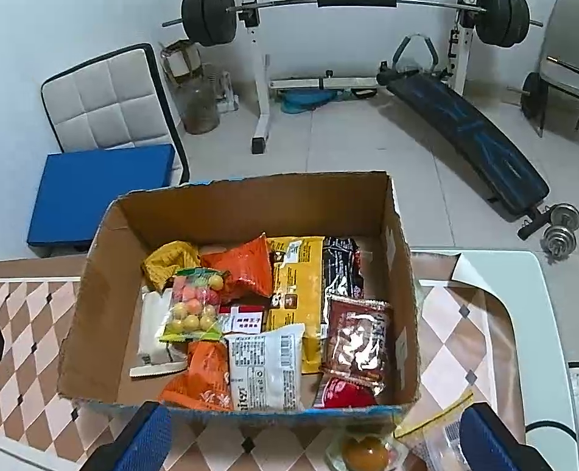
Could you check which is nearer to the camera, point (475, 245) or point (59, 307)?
point (59, 307)

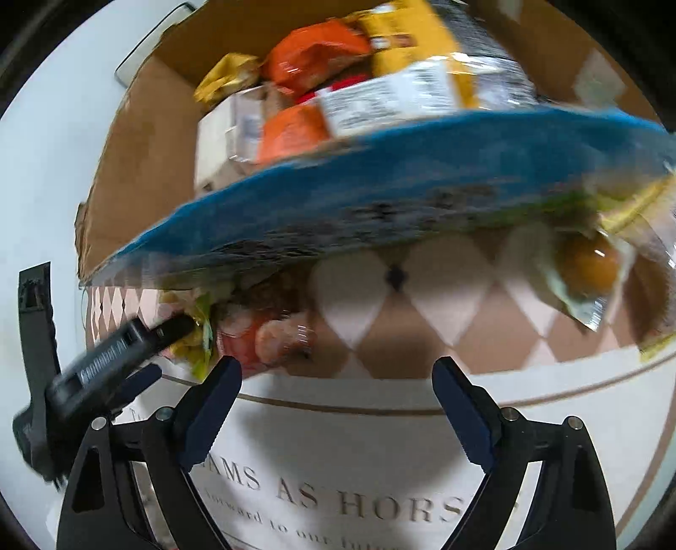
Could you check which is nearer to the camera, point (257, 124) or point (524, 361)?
point (524, 361)

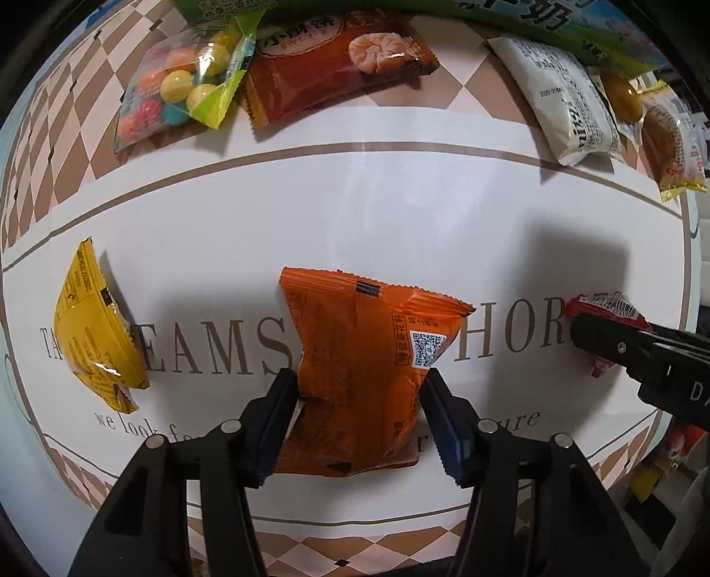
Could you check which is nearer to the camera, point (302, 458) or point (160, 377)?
point (302, 458)

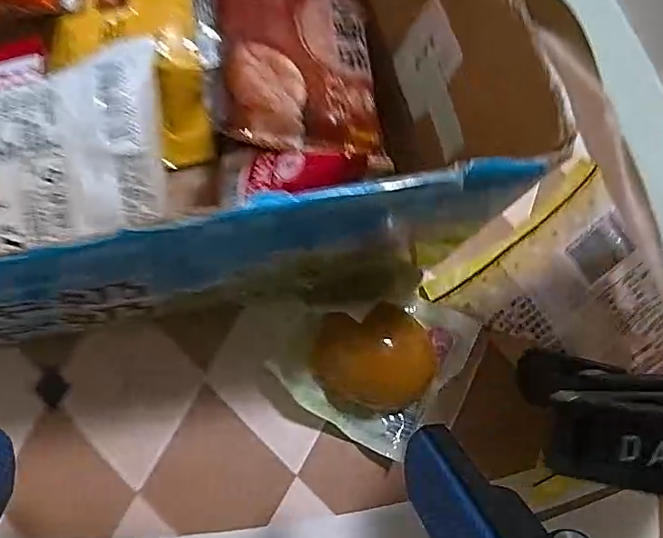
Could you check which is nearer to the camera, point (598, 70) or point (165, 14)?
point (165, 14)

